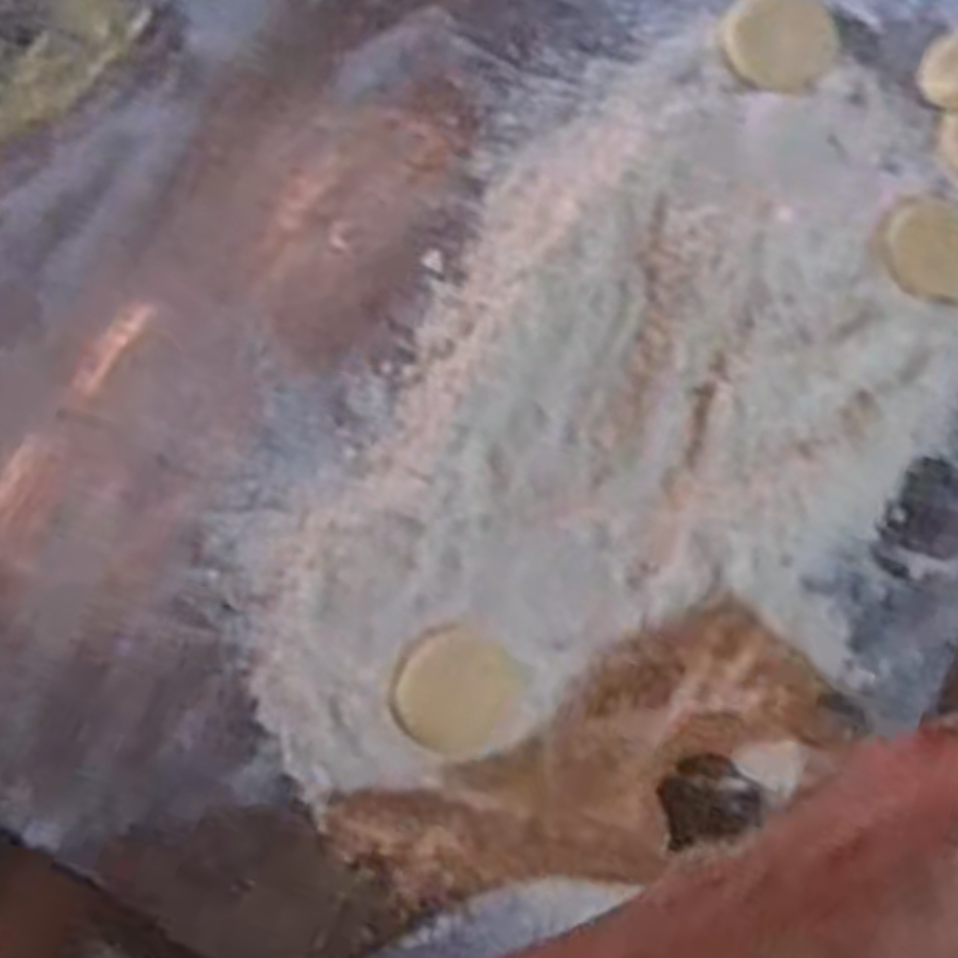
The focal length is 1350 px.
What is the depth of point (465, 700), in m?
0.53
